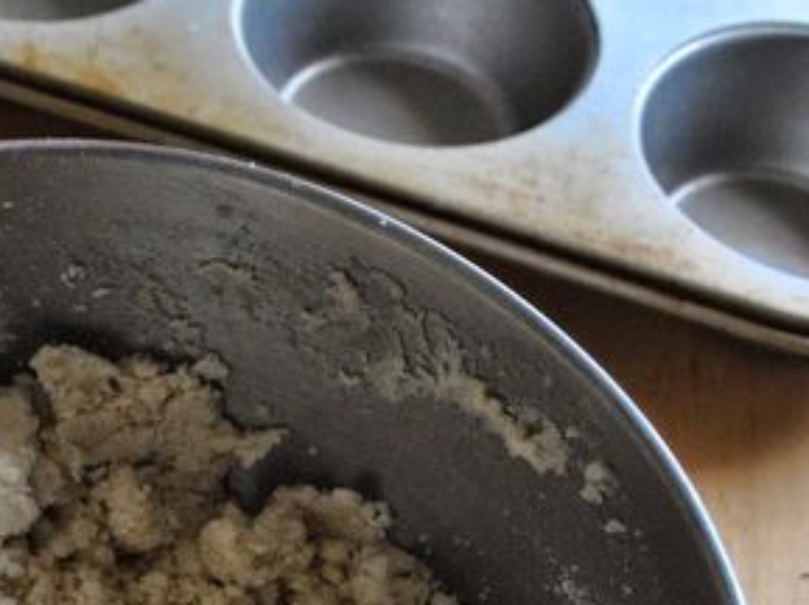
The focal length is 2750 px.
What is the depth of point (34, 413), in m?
0.442
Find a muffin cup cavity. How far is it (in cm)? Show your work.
Location: (415, 29)
Endpoints: (239, 4), (594, 54)
Size in the image = sqrt((594 - 239)^2 + (54 - 4)^2) = 359 px
Real size ≈ 7.0 cm
Distance = focal length * real size / size in the image = 2750 * 7.0 / 359 = 53.6 cm
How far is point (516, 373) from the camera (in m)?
0.409
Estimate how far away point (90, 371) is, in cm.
43.8
